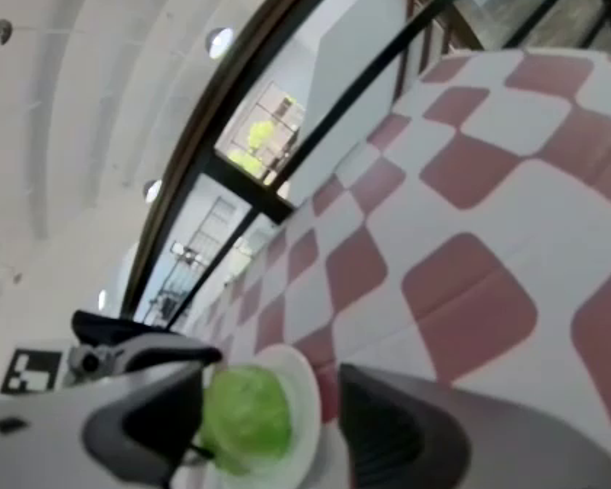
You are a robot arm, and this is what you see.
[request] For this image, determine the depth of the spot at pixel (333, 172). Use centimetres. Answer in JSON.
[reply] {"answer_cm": 38.2}
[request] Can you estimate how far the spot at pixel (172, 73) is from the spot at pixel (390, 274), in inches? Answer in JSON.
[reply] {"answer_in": 231.5}
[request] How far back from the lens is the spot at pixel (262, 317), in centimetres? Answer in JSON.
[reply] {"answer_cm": 29.4}
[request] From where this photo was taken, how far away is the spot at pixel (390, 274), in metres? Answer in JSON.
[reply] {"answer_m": 0.172}
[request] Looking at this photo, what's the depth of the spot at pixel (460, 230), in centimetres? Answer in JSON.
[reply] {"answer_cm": 14.2}
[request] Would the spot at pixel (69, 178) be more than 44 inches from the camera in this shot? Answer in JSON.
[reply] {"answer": true}
